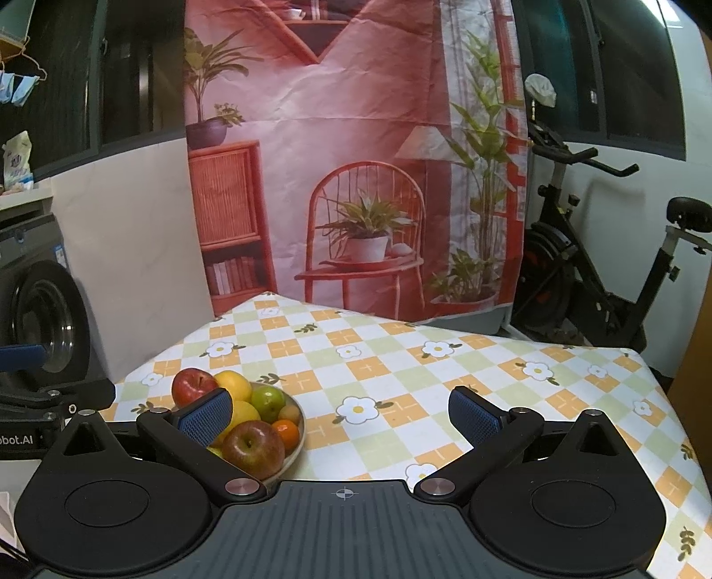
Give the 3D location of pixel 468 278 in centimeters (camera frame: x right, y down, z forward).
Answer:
(50.7, -13.5, 125.3)

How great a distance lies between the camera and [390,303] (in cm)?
119.4

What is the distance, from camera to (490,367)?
0.498 metres

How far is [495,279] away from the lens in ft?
4.248

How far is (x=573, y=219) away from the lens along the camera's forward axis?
130.3 centimetres

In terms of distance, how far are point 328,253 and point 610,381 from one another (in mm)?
865

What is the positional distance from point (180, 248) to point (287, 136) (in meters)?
0.617

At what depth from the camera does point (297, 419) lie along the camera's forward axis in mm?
384

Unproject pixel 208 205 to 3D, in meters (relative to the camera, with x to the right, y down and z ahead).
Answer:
(-0.385, -0.309, 0.873)

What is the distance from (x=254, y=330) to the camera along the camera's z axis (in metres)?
0.653

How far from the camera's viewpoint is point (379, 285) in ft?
3.778

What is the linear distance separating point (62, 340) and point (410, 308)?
1.363 m

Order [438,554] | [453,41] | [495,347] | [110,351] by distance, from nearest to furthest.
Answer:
[438,554], [495,347], [453,41], [110,351]

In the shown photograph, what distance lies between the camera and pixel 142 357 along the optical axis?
1288 mm

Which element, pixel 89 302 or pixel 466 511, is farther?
pixel 89 302

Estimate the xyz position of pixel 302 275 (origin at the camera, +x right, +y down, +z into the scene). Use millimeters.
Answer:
(-124, -115, 1059)

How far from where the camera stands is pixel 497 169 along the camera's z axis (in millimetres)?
1099

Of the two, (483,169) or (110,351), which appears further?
(110,351)

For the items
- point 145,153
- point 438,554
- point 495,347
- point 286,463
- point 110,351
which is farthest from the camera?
point 110,351

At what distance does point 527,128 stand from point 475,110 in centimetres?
27.4

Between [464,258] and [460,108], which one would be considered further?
[464,258]

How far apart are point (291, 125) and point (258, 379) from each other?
74.0 cm

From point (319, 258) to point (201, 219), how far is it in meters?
0.392
